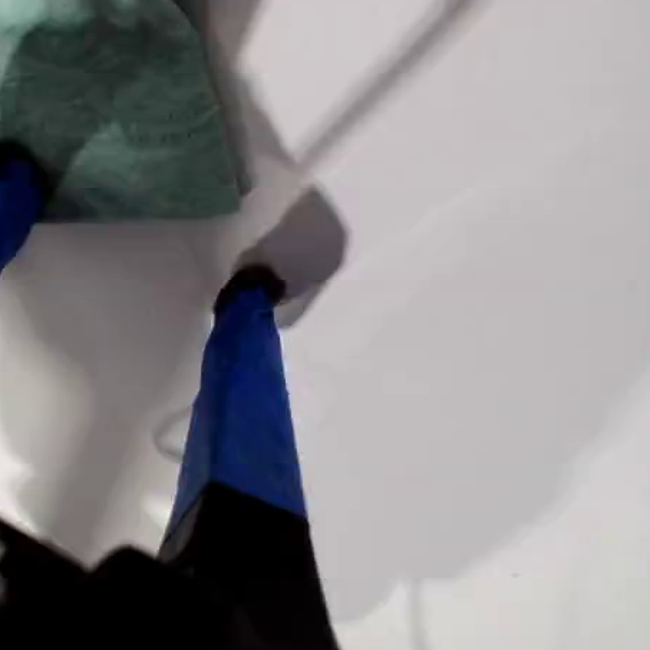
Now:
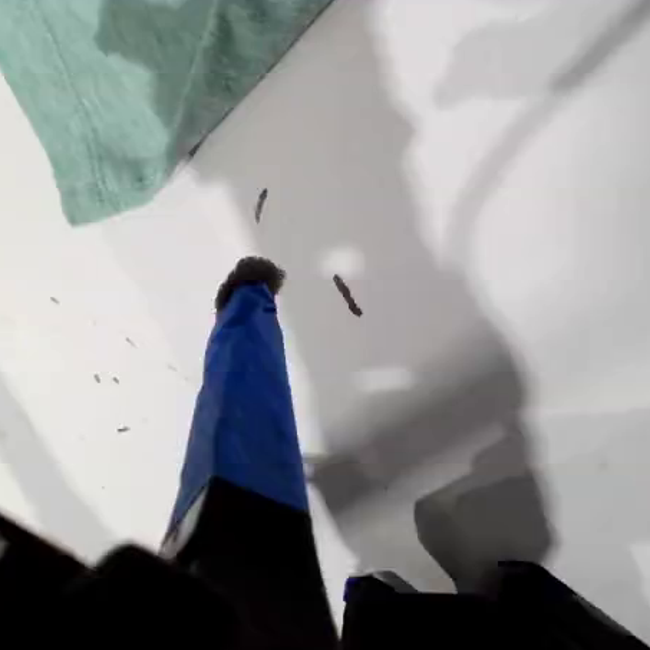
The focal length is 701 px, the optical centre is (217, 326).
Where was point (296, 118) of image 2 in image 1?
out of view
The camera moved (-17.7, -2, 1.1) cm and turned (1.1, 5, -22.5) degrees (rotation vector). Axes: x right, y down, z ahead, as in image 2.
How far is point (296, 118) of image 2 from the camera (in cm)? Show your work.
Same point in image 1: out of view, so can't triangulate
Depth ≈ 19.0 cm
